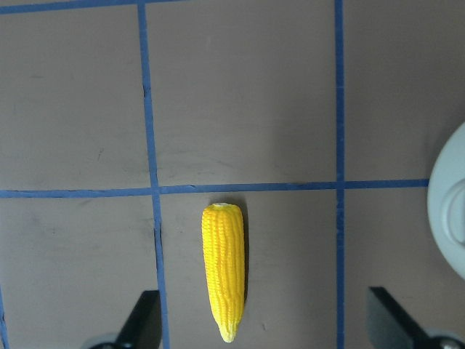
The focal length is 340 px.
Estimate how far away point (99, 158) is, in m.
0.445
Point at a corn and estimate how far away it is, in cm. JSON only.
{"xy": [221, 218], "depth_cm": 39.8}
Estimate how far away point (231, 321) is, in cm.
42.4
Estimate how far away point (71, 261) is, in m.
0.467
